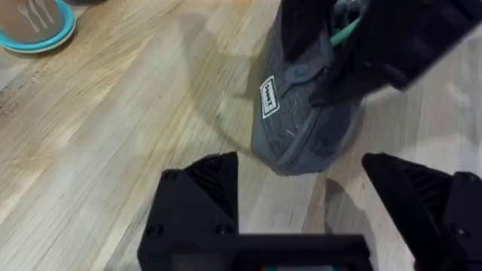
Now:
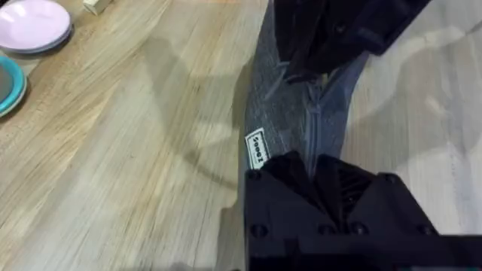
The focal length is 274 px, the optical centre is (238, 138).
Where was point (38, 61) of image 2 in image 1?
[86, 8]
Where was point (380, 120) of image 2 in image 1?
[394, 95]
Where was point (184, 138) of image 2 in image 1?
[207, 87]
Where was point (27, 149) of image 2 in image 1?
[71, 79]
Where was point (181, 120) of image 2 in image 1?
[207, 72]
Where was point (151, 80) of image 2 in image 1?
[183, 35]
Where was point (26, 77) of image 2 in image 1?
[75, 19]
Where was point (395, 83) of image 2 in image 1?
hidden
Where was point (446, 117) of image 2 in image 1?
[460, 99]
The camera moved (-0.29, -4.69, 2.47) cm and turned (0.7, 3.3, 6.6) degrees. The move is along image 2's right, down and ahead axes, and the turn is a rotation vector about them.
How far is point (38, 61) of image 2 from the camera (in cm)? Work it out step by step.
Match in image 1: (86, 8)
Lens distortion: small
Corrected for the turn = (86, 8) rotated by (-0.7, -3.3, -6.6) degrees = (51, 27)
Parallax in y = 27 - 61 = -34 px
Pixels from centre = 27 - 138 = -111 px
Depth = (focal length · move down - pixels from centre · move ahead) / parallax = (274 · (-4.69) - (-111) · 2.47) / (-34) = (-1285.06 - (-274.17)) / (-34) = -1010.89 / (-34) = 29.7 cm
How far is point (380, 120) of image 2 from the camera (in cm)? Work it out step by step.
Match in image 1: (394, 95)
Lens distortion: small
Corrected for the turn = (394, 95) rotated by (-0.7, -3.3, -6.6) degrees = (368, 83)
Parallax in y = 83 - 120 = -37 px
Pixels from centre = 83 - 138 = -55 px
Depth = (focal length · move down - pixels from centre · move ahead) / parallax = (274 · (-4.69) - (-55) · 2.47) / (-37) = (-1285.06 - (-135.85)) / (-37) = -1149.21 / (-37) = 31.1 cm
